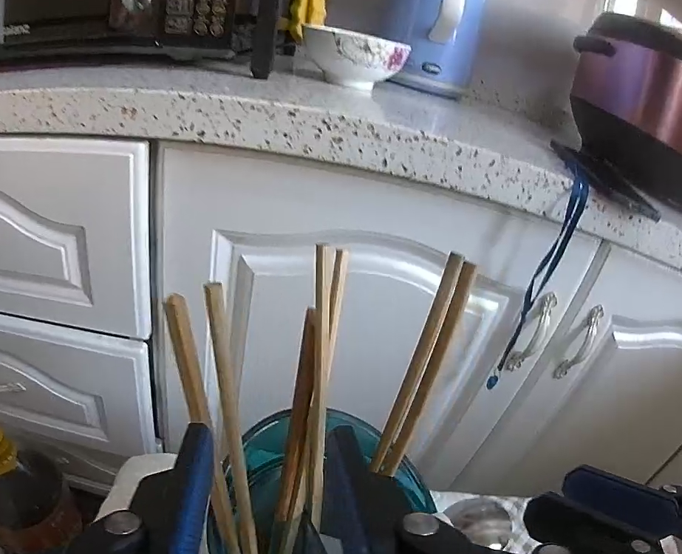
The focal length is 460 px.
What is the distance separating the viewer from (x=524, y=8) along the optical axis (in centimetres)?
69.6

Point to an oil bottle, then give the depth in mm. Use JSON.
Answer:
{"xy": [21, 484], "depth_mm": 470}

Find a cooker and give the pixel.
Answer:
[673, 115]

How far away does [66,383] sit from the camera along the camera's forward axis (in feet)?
1.541

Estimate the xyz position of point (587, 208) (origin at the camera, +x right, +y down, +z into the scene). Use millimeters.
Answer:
(232, -69, 381)

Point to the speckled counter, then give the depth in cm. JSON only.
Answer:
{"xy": [125, 108], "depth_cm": 32.6}

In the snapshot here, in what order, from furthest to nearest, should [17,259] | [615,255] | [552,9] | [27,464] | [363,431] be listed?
1. [552,9]
2. [27,464]
3. [615,255]
4. [17,259]
5. [363,431]

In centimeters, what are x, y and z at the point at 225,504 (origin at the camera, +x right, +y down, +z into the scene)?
(-4.7, 9.7, 17.3)

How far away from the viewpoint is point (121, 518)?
0.231ft

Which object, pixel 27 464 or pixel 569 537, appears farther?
pixel 27 464

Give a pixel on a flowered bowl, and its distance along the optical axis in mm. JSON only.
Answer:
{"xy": [357, 55], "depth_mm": 441}

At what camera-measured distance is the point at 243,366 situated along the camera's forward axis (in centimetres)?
50.6

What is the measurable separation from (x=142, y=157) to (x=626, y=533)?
0.402 m

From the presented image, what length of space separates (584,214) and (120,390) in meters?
0.532

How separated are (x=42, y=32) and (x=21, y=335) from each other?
0.355 meters

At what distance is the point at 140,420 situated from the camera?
505 millimetres

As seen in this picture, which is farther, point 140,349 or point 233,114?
point 140,349

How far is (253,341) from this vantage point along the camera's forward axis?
48.7 cm

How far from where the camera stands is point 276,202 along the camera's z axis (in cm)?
39.8

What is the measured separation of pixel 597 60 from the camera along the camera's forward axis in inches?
21.59

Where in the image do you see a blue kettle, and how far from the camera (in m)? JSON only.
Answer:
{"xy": [434, 11], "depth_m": 0.542}

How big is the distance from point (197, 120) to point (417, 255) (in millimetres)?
232
